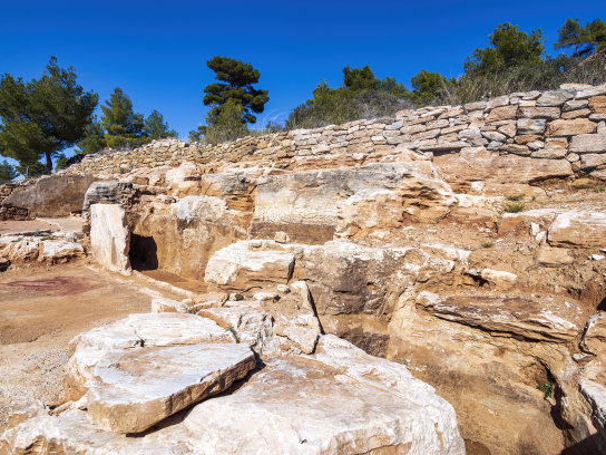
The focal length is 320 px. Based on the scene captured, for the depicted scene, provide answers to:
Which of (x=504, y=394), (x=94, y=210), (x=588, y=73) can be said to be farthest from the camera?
(x=588, y=73)

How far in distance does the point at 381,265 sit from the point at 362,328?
24.7 inches

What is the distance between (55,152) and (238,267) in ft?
59.0

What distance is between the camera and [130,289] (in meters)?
4.45

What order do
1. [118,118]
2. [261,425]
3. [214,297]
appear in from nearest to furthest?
[261,425], [214,297], [118,118]

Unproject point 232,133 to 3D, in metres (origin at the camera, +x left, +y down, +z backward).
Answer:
(2.46, -3.25, -11.07)

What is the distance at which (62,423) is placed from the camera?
152cm

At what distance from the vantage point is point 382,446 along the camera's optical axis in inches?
59.1

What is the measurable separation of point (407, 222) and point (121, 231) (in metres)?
4.53

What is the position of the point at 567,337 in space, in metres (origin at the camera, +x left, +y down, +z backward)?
(-1.94, 0.81, -2.46)

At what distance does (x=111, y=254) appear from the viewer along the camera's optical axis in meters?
5.24

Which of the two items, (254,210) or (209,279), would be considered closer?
(209,279)

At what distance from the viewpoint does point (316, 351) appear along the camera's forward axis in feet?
7.87

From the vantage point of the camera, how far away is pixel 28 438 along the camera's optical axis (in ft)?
4.95

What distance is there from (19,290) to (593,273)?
6.32 meters

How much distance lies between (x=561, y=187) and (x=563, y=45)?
55.2 feet

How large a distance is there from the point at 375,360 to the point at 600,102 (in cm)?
513

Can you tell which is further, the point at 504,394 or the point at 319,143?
the point at 319,143

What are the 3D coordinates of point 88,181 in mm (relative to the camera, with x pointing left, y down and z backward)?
(6836, -1471, -10009)

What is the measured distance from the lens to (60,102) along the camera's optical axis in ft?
50.8

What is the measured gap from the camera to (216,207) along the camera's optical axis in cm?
529

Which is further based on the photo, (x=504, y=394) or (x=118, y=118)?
(x=118, y=118)

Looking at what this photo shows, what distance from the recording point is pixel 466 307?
2.79 m
